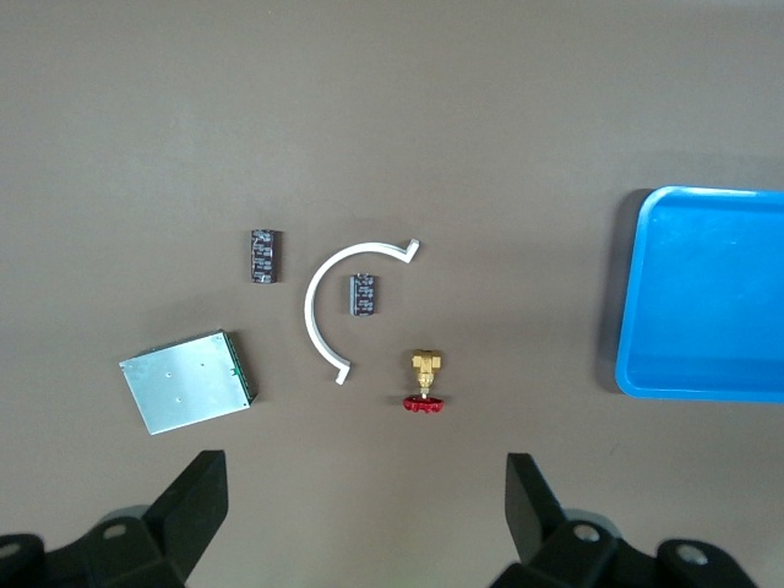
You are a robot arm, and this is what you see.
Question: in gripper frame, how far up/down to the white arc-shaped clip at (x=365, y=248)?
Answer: up: 8.7 cm

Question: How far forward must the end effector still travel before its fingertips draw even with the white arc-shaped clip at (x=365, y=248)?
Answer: roughly 40.4 cm

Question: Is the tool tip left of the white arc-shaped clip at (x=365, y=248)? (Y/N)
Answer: N

